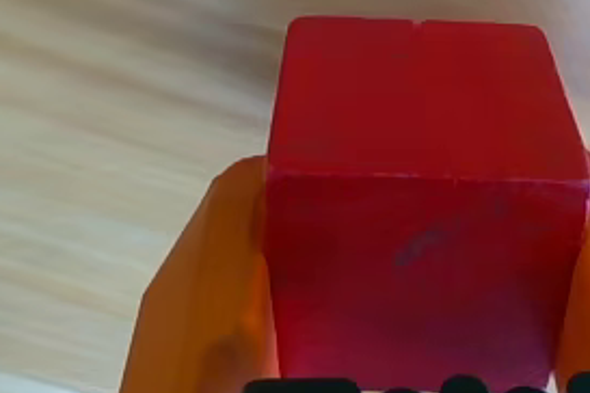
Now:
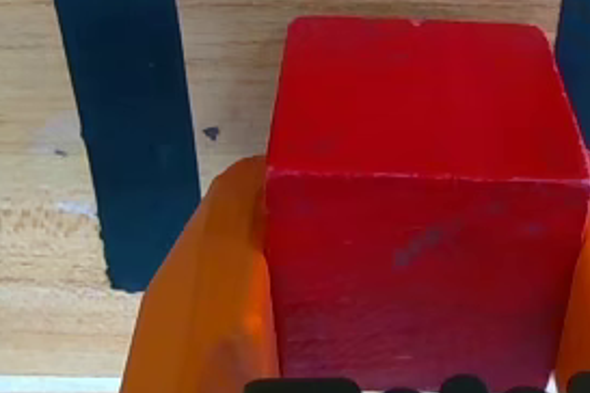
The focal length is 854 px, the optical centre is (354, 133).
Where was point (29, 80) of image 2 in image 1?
out of view
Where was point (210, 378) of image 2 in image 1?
on the gripper
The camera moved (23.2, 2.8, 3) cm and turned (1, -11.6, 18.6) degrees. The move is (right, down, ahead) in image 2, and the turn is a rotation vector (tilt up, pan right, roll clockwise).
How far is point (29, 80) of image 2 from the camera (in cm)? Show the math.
In image 1: out of view, so can't triangulate
Estimated depth: about 14.6 cm
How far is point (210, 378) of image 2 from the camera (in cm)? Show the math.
In image 1: it moves with the camera, so can't triangulate
Estimated depth: about 9.3 cm
